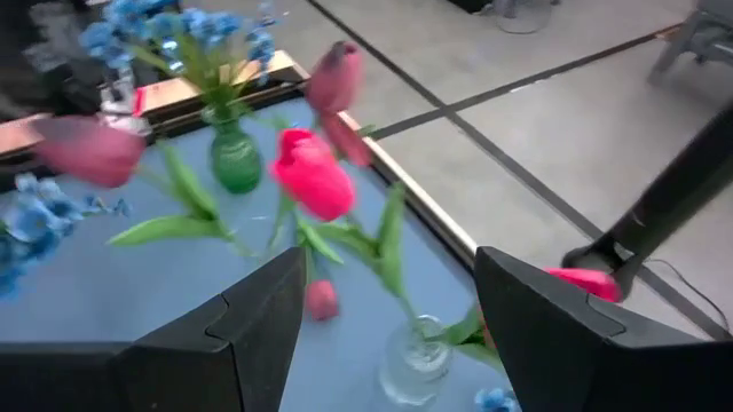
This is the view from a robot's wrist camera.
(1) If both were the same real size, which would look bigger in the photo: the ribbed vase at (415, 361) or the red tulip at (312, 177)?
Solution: the red tulip
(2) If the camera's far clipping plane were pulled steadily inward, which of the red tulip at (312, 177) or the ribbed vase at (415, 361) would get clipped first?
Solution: the ribbed vase
